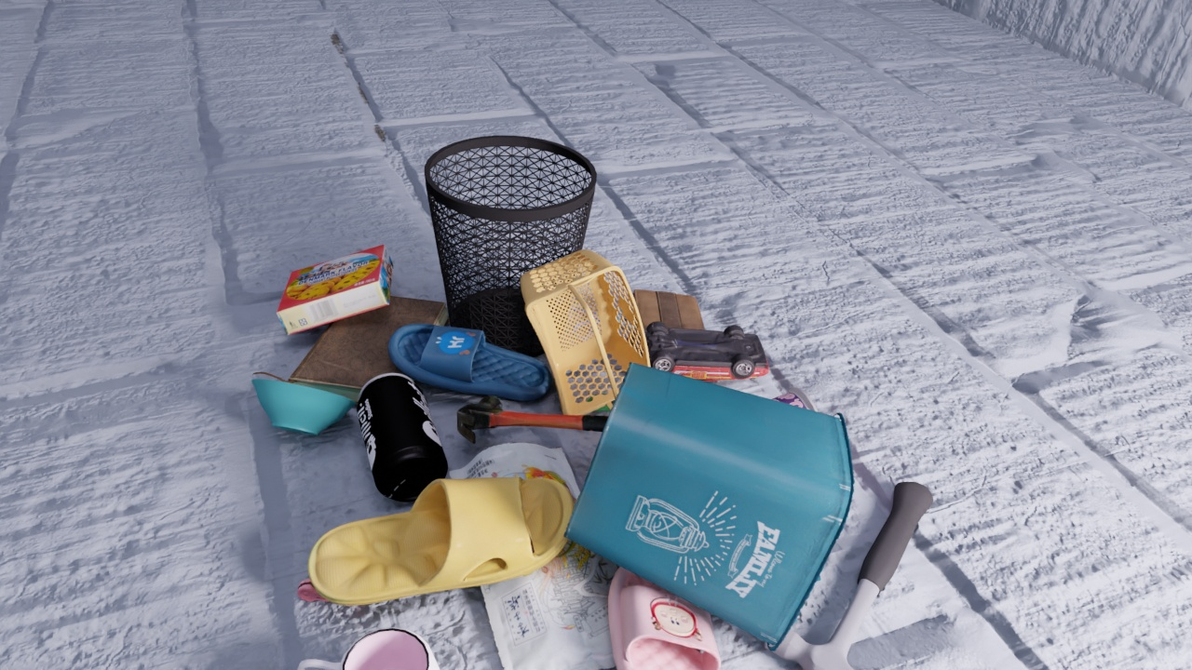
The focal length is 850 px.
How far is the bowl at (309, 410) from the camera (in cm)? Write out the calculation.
Edges: (252, 384), (354, 404)
Real span ~ 12.2 cm
Span in the image = sqrt((354 - 252)**2 + (404 - 384)**2) = 104 px
Depth = focal length * real span / span in the image = 850 * 12.2 / 104 = 99.7 cm
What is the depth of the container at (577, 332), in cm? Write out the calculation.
Edges: (556, 259), (609, 406)
Real span ~ 19.0 cm
Span in the image = sqrt((609 - 556)**2 + (406 - 259)**2) = 156 px
Depth = focal length * real span / span in the image = 850 * 19.0 / 156 = 103.5 cm
